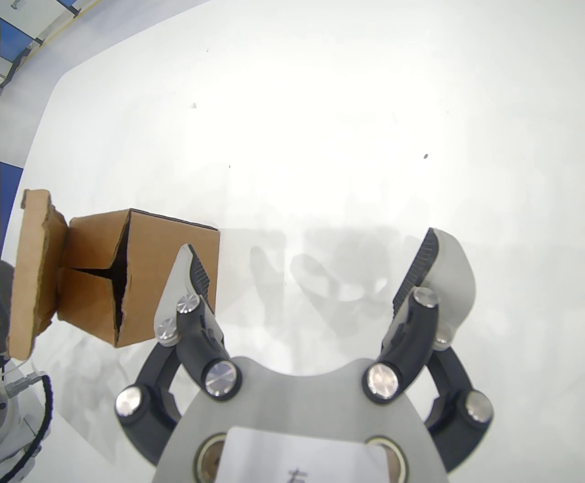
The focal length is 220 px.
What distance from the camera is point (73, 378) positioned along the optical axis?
0.805 ft

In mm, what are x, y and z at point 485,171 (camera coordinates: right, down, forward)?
(124, -42, 141)

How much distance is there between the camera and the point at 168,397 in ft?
0.235

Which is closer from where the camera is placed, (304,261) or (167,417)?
(167,417)

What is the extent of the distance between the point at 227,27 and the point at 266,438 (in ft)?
1.281

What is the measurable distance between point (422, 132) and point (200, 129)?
223mm

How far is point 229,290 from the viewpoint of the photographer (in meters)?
0.191

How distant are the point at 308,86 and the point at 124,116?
0.949 ft

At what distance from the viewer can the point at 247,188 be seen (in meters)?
0.205

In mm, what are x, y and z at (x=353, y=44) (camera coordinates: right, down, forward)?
(51, -175, 194)

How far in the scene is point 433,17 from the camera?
0.169m

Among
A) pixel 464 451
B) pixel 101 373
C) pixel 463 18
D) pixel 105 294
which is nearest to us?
pixel 464 451

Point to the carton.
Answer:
[155, 292]

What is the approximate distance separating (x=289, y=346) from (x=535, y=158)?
0.208 m

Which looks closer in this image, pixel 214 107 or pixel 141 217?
pixel 141 217

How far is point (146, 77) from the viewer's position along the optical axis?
0.308m

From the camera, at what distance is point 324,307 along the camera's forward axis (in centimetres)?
16.1

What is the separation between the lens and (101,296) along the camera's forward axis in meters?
0.128
